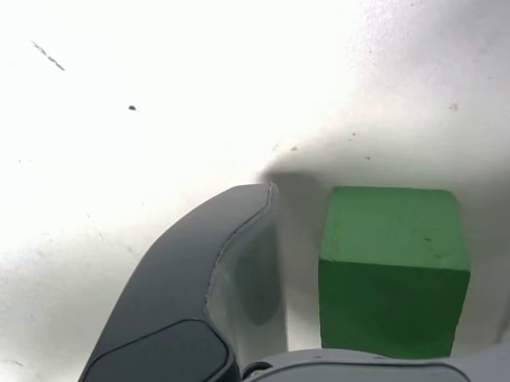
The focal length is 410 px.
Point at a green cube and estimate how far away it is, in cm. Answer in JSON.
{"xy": [394, 266], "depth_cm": 10.8}
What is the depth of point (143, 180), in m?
0.161
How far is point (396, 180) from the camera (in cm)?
13.8
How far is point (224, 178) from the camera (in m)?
0.152
